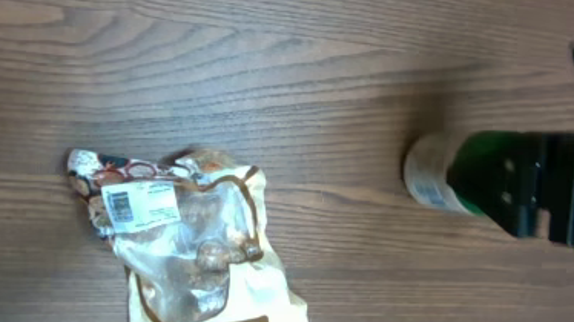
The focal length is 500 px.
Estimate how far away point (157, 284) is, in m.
0.371
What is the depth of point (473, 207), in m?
0.363
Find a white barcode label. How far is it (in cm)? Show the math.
Position in the image: (141, 203)
Endpoints: (107, 212), (175, 198)
Span in pixels = √((175 - 107)² + (212 - 198)²) = 69 px
Real span ≈ 4.8 cm
Depth = focal length · real span / span in pixels = 500 · 4.8 / 69 = 34.8 cm
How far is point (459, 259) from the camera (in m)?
0.466
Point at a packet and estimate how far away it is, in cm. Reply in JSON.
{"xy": [177, 210], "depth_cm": 35.4}
